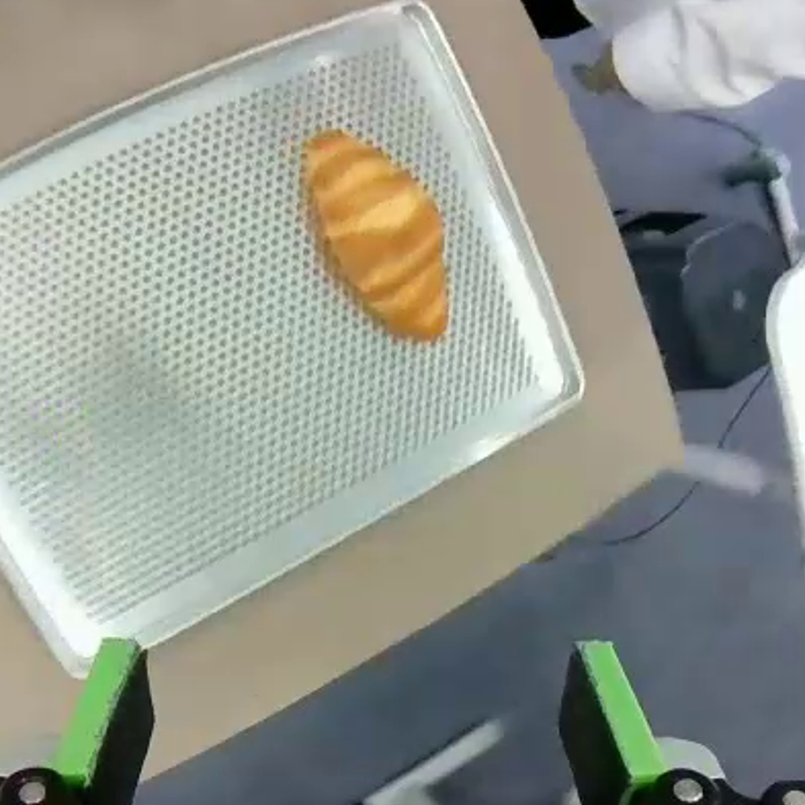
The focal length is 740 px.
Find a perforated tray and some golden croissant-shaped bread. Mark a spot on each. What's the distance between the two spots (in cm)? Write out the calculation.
Perforated tray: at (162, 410), depth ≈ 44.3 cm
Golden croissant-shaped bread: at (382, 226), depth ≈ 41.9 cm
Gap in the image plane ≈ 17.0 cm
Depth gap = 44.3 - 41.9 = 2.4 cm
Straight-line distance = √(gap in the image plane² + depth gap²) = √(17.0² + 2.4²) = 17.2 cm
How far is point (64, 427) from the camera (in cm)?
42.6
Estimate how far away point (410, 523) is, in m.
0.51
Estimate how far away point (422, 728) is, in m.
1.60
